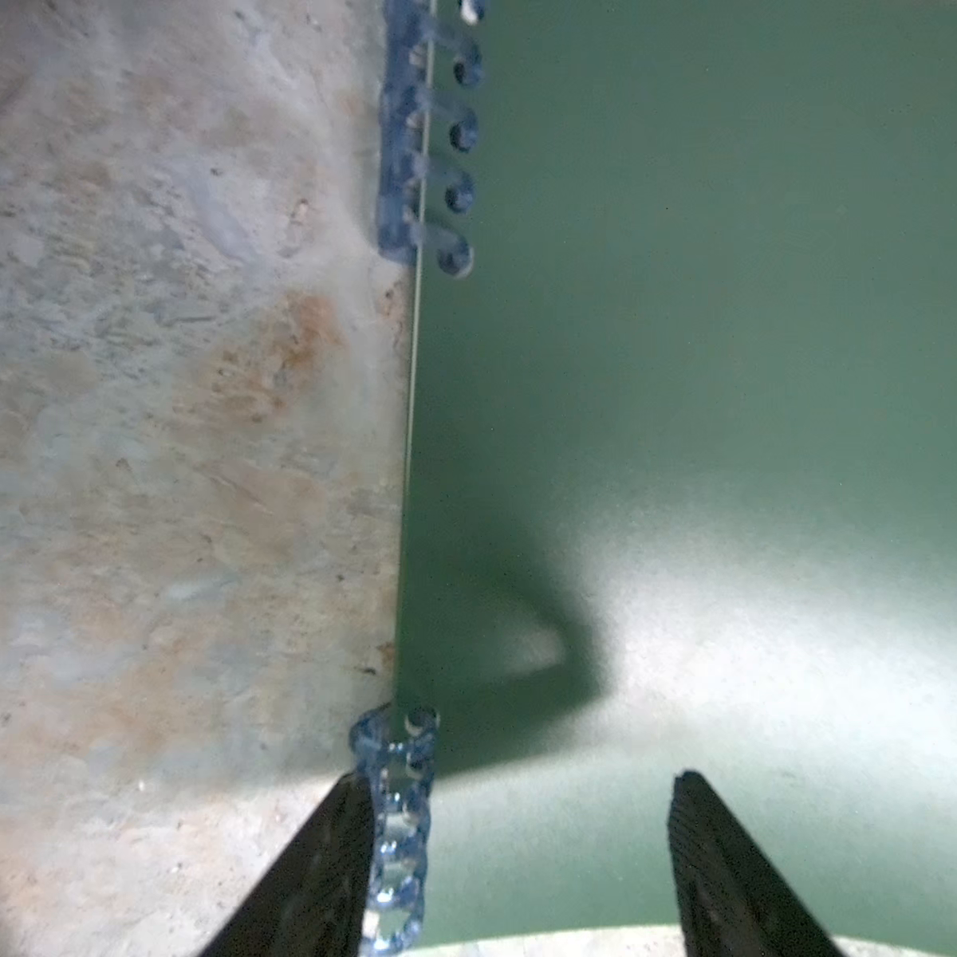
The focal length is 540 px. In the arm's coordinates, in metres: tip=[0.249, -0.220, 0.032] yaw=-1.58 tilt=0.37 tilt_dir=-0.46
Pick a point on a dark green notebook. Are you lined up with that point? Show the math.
Dark green notebook: pixel (851, 473)
Where the gripper would land: (502, 718)
Error right in the image ≈ 0.070 m
Error up in the image ≈ 0.052 m
Image right, in the arm's axes = (cos(yaw), sin(yaw)) = (cos(-1.58), sin(-1.58)) = (-0.009, -1.000)
Image up, in the arm's axes = (-sin(yaw), cos(yaw)) = (1.000, -0.009)
Move = error right * image right + error up * image up = 0.070 * (-0.009, -1.000) + 0.052 * (1.000, -0.009) = (0.051, -0.070) m
Target = tip + move = (0.249, -0.220) + (0.051, -0.070) = (0.300, -0.290) m
Distance to move = sqrt(0.051^2 + (-0.070)^2) = 0.087 m
Lined up (within 0.02 m)? 0.087 >= 0.02, so no
